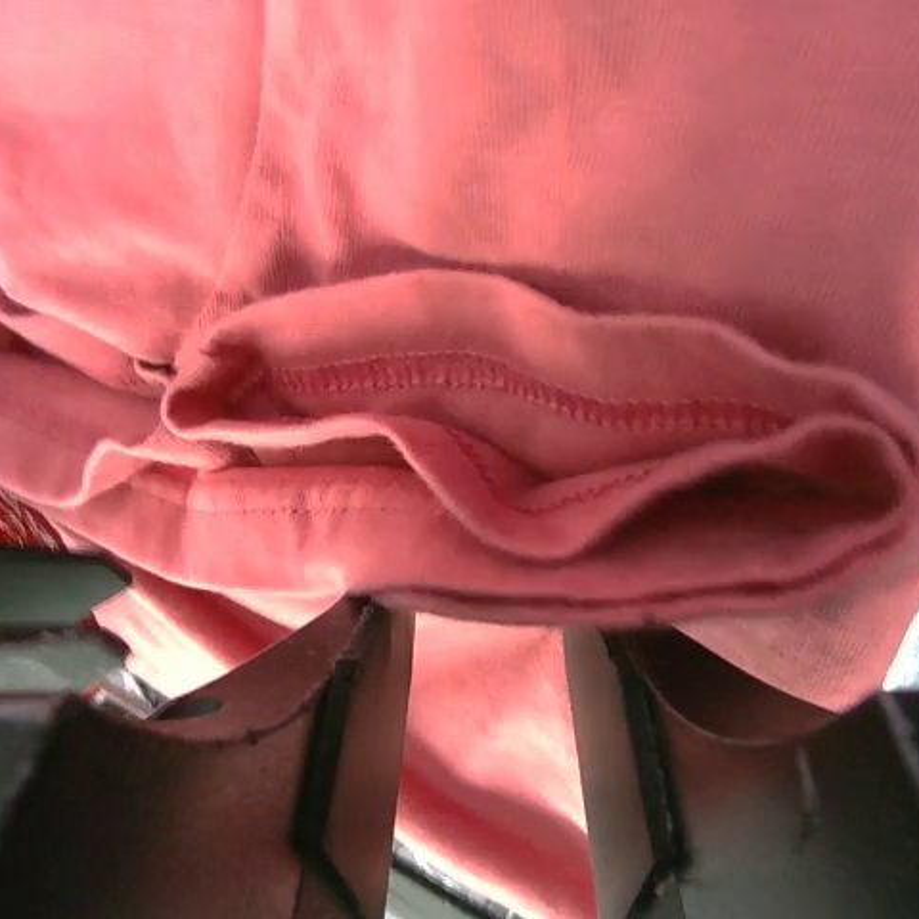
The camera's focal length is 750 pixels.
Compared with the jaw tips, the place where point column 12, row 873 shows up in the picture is lower.
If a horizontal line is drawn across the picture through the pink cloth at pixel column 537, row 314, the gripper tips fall below it.
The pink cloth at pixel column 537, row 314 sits 0.06 metres from the gripper's fingertips.
